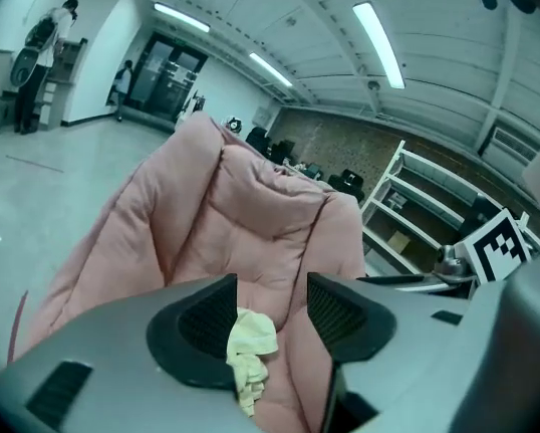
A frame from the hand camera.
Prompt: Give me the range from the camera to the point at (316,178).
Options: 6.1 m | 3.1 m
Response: 3.1 m

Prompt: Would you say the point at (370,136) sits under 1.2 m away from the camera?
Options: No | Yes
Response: No

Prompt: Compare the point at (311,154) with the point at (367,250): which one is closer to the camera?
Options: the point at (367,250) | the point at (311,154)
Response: the point at (367,250)

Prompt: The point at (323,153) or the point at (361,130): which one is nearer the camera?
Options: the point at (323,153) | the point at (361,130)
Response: the point at (361,130)

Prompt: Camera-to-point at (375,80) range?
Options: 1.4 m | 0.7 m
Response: 1.4 m

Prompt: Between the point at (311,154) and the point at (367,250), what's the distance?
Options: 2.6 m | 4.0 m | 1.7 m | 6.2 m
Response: 2.6 m

